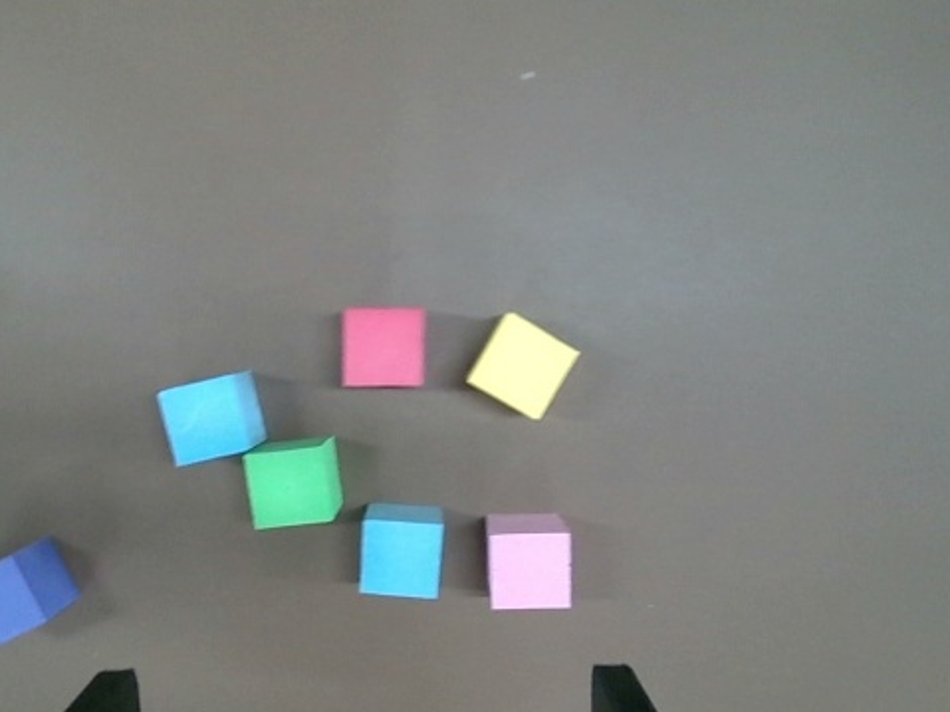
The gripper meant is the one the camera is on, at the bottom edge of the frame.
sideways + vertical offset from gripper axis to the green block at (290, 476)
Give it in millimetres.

Left: 84 mm / down: 49 mm.

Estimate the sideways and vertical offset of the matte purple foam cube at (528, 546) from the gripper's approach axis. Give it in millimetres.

Right: 101 mm / down: 102 mm.

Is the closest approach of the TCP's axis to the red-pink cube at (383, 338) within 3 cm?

No.

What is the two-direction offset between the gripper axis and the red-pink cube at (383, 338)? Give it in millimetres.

Left: 11 mm / up: 59 mm.

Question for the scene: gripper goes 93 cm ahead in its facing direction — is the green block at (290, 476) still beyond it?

No.

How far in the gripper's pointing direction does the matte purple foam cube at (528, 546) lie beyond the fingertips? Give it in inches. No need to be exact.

About 17 in.

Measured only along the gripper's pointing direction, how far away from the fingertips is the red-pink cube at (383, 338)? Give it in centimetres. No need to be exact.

About 43 cm.

